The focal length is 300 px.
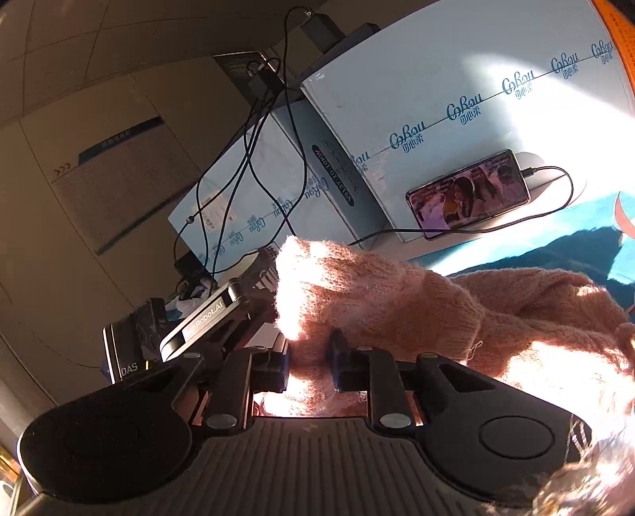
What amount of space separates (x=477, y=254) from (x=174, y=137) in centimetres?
257.8

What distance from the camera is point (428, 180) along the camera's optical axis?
0.360 m

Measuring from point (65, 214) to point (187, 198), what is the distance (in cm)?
163.7

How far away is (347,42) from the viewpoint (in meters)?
0.324

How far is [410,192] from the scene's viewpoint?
37.3 cm

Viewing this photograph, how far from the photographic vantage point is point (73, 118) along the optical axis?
1.567 meters

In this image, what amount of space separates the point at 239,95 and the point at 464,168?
3265 millimetres

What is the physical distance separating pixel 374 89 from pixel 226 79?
3257 millimetres

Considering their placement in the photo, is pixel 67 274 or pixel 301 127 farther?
pixel 67 274

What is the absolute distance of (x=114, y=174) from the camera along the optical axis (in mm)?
1793

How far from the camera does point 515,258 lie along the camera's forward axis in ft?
0.800

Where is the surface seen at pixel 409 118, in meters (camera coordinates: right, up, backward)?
(0.127, 0.185, -0.324)

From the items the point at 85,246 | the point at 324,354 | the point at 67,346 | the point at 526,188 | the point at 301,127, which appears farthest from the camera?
the point at 85,246

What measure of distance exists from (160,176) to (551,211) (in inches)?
94.66

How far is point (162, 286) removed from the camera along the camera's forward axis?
1.910 meters

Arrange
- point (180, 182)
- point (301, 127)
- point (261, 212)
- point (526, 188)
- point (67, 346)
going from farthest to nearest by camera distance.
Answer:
point (180, 182)
point (67, 346)
point (261, 212)
point (301, 127)
point (526, 188)

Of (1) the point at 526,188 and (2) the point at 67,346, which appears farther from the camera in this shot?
(2) the point at 67,346

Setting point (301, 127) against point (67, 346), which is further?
point (67, 346)

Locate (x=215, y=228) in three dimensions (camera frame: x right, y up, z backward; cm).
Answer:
(-20.8, 8.3, -64.3)

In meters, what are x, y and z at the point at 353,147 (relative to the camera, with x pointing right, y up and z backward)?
(0.060, 0.158, -0.373)

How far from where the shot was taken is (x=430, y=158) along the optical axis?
1.124ft

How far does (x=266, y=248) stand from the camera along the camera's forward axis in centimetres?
59.2

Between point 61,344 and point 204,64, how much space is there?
9.980 feet
